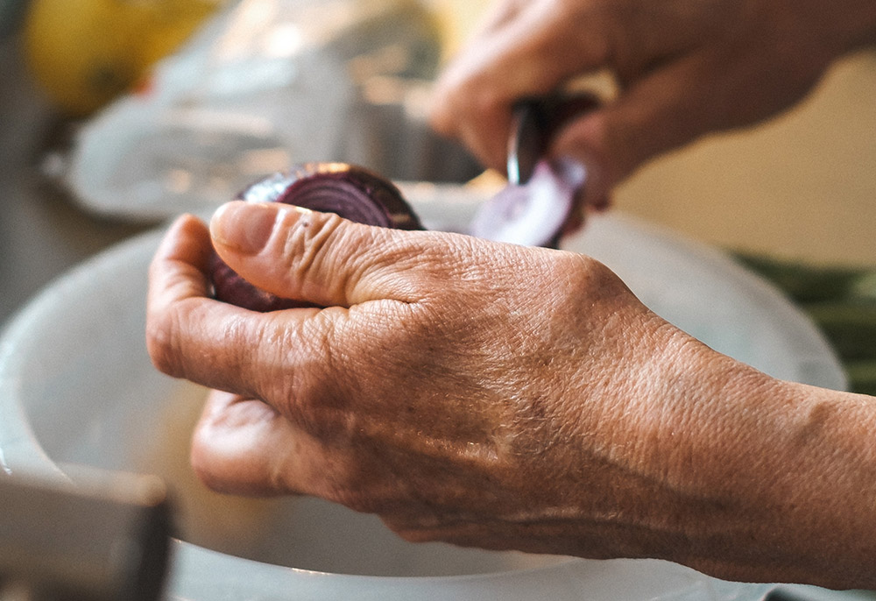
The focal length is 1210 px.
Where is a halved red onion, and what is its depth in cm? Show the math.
Pixel: (315, 196)
Endpoints: (214, 282), (378, 175)
Size in the image = √((378 - 214)² + (282 - 175)²) = 196 px
Actual size ≈ 6.4 cm
Depth = focal length · actual size / size in the image = 1210 · 6.4 / 196 = 39.5 cm
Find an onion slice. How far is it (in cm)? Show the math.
Pixel: (533, 207)
Endpoints: (477, 236), (586, 173)
Size in the image = √((586 - 477)² + (236 - 173)²) = 126 px
Actual size ≈ 4.9 cm
Depth = focal length · actual size / size in the image = 1210 · 4.9 / 126 = 47.1 cm
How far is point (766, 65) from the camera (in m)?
0.551
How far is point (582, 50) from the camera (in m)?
0.519
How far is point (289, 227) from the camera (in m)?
0.366
